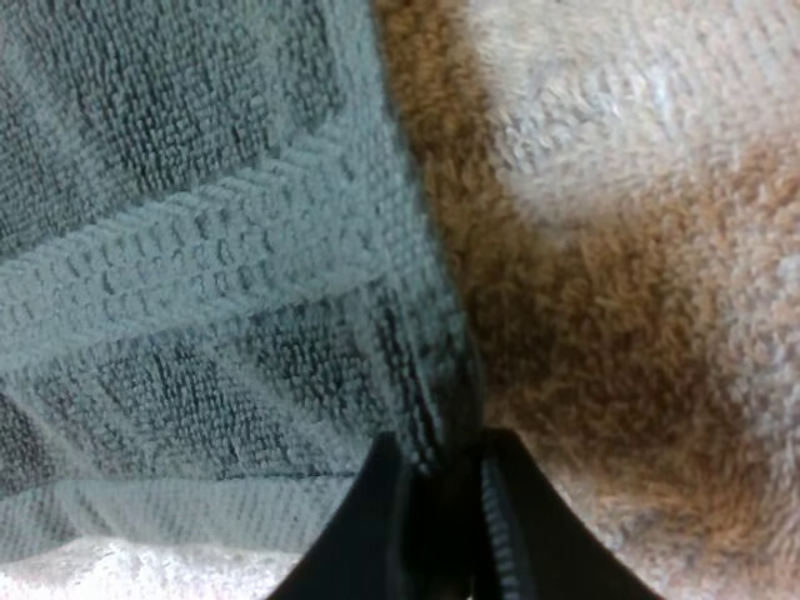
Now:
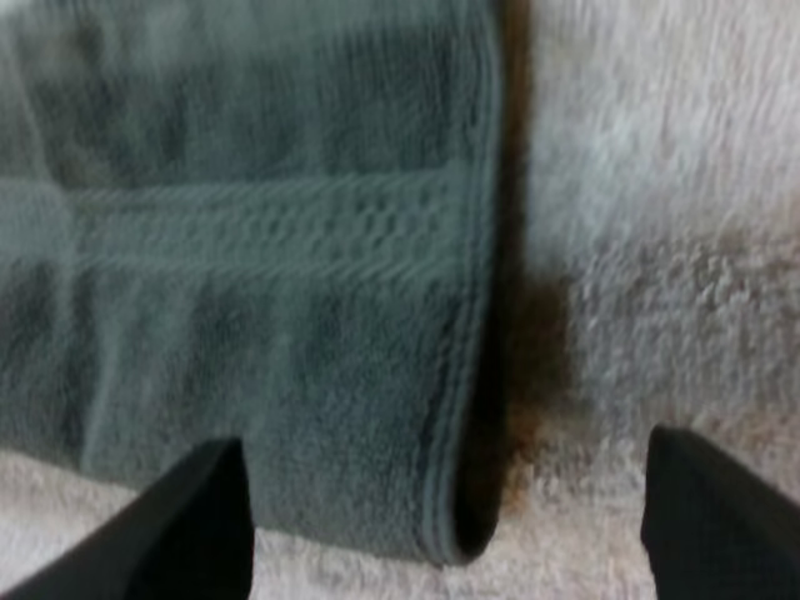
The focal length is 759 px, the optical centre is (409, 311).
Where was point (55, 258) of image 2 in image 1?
out of view
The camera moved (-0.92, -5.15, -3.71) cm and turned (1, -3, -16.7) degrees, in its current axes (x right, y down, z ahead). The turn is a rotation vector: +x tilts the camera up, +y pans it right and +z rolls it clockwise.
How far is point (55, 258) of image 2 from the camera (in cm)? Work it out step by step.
In image 1: out of view, so can't triangulate
Depth by eye ~ 20.6 cm
